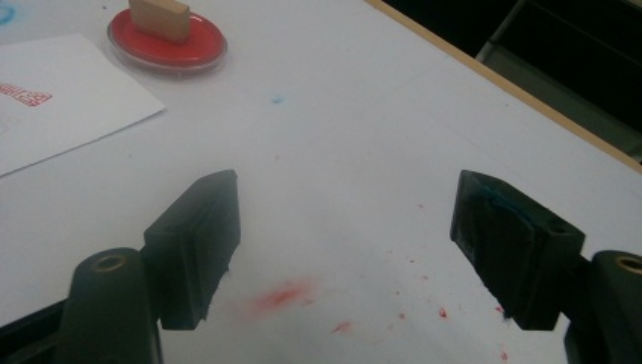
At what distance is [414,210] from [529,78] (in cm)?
164.9

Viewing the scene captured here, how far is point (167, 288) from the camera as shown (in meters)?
0.069

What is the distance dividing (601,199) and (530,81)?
4.862 ft

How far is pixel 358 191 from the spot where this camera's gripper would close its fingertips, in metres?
0.103

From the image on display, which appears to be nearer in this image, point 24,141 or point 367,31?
point 24,141

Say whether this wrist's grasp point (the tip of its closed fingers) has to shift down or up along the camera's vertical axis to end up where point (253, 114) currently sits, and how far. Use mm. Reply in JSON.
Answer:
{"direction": "up", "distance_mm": 54}

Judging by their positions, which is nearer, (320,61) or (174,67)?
(174,67)

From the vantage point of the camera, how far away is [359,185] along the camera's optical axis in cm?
21.8

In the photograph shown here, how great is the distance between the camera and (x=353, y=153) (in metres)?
0.236

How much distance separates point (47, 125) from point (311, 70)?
193 millimetres

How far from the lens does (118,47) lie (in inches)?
8.58

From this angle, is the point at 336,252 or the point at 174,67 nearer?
the point at 336,252

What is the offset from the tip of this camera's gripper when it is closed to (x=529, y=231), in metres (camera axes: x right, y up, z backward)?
(0.035, -0.004, 0.043)

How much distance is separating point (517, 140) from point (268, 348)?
307 mm

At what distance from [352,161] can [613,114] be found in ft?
5.604

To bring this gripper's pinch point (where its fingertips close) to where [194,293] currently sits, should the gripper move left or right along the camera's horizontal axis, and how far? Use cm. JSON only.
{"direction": "left", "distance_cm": 3.6}

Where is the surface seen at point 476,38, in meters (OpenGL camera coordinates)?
(0.723, 0.663, -1.518)

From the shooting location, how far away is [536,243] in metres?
0.068

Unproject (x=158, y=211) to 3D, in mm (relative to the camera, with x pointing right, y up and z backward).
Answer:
(-81, -15, -164)

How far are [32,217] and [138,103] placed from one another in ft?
0.294

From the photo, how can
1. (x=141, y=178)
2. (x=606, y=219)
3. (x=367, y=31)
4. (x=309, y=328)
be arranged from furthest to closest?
(x=367, y=31) → (x=606, y=219) → (x=141, y=178) → (x=309, y=328)

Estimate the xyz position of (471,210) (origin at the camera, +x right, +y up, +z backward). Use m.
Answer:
(0.041, -0.008, -0.090)

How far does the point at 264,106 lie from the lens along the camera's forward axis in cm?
24.0

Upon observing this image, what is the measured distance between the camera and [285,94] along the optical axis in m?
0.258

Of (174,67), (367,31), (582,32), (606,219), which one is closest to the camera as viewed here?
(174,67)

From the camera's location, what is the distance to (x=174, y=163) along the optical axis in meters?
0.186

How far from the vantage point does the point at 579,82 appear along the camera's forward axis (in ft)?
4.655
